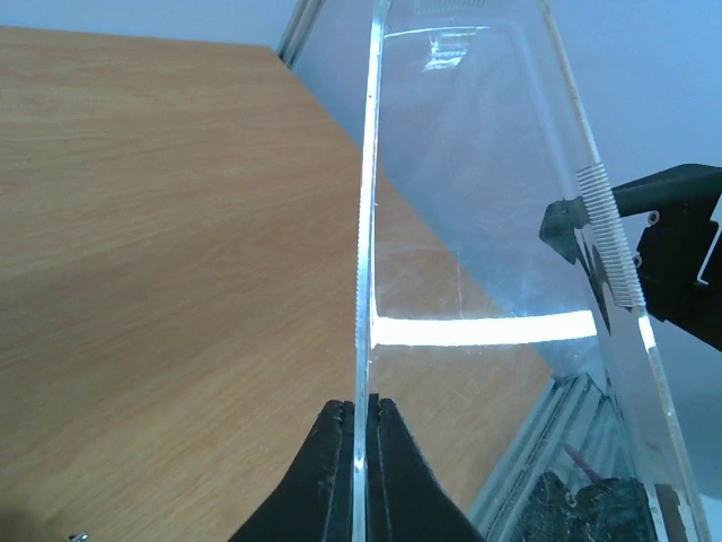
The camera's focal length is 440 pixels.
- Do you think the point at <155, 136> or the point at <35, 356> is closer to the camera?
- The point at <35, 356>
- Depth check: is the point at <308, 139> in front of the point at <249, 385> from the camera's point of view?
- No
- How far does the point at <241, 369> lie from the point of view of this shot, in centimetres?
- Approx. 38.9cm
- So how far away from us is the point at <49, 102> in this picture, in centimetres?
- Approx. 45.3cm
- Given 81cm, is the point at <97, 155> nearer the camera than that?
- Yes
